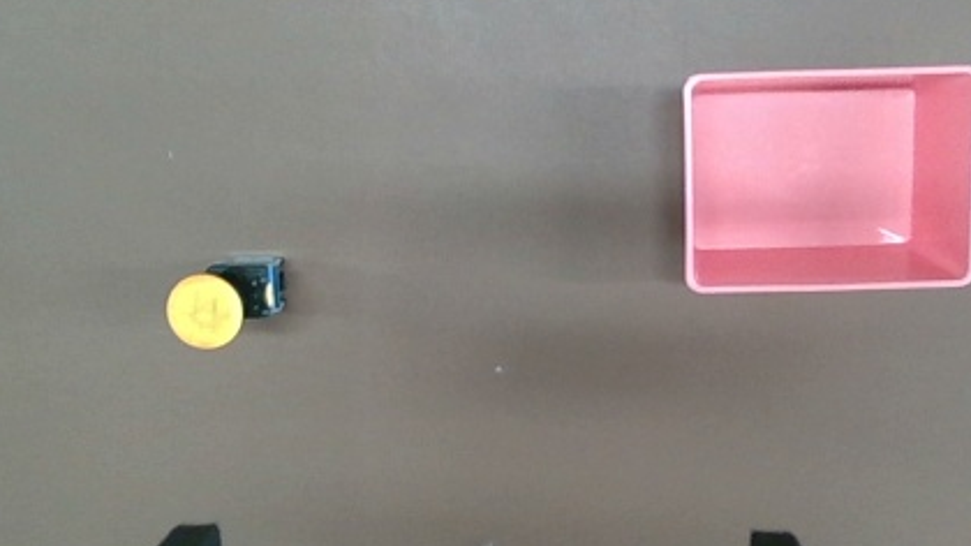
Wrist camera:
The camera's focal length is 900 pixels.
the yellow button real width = 4 cm
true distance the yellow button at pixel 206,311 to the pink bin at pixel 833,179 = 35 cm
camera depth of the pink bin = 51 cm
